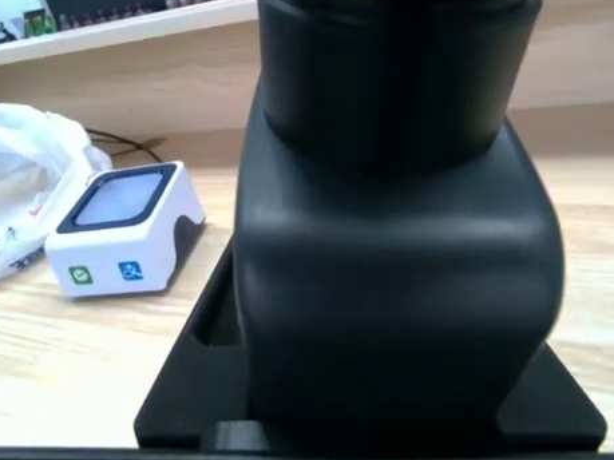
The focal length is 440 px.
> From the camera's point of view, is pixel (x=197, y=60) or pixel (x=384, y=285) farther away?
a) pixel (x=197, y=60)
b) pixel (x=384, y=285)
a) pixel (x=197, y=60)
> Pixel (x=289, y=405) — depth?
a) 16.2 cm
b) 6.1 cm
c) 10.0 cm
b) 6.1 cm
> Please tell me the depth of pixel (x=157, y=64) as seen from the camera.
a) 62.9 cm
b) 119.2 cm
a) 62.9 cm
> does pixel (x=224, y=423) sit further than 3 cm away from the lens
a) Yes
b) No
a) Yes
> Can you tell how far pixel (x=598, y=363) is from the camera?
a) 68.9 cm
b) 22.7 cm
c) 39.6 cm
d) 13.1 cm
b) 22.7 cm
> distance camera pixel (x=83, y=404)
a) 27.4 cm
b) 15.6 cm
a) 27.4 cm
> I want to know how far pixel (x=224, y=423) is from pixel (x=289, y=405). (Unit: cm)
1.2 cm
